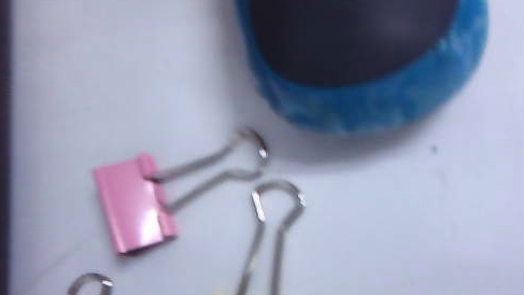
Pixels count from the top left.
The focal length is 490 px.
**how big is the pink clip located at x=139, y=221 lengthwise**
About 2.5 cm

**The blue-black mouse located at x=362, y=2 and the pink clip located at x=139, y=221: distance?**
About 8.3 cm

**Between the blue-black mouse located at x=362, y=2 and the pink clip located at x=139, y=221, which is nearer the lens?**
The blue-black mouse

